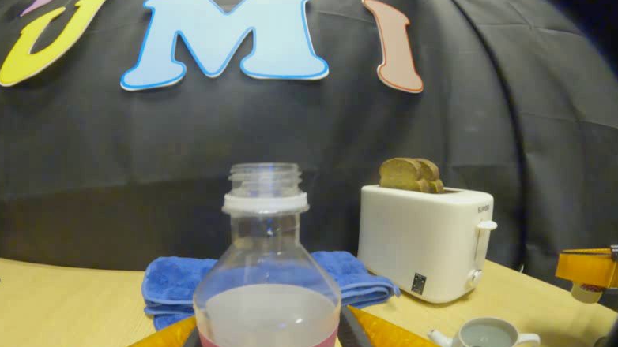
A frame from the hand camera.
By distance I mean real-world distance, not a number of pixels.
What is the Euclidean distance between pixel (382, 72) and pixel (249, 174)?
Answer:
Roughly 482 mm in a straight line.
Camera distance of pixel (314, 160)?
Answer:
That's 448 mm.
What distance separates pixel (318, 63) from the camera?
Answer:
Somewhere near 449 mm.
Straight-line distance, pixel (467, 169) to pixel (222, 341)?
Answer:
They're about 526 mm apart.
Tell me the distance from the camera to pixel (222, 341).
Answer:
It's roughly 72 mm from the lens.
